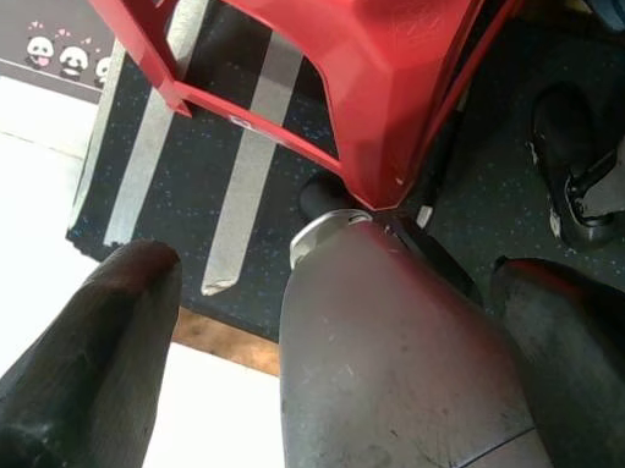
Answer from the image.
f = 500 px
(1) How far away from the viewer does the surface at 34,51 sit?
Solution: about 763 millimeters
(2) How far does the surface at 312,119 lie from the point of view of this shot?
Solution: about 625 millimeters
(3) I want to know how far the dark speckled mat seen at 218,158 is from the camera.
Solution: about 637 millimeters
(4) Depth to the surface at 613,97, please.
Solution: about 607 millimeters
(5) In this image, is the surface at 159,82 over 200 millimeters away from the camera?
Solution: yes
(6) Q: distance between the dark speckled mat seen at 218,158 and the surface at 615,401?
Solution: about 604 millimeters
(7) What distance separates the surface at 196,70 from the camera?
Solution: about 623 millimeters
